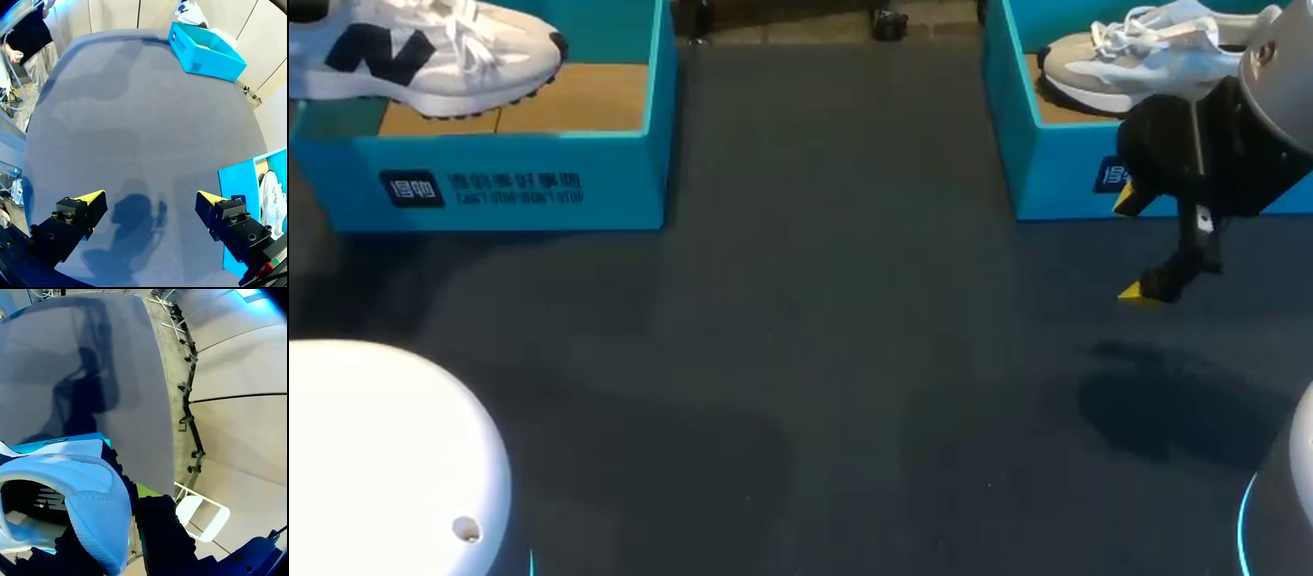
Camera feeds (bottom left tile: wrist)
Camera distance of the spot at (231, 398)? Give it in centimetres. approx. 81.0 cm
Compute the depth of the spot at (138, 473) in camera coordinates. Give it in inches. approx. 15.4 in
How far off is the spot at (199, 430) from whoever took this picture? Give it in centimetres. approx. 136.1 cm
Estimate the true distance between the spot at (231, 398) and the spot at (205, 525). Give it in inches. approx. 51.1 in
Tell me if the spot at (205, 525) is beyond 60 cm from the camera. yes
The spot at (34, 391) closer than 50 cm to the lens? yes
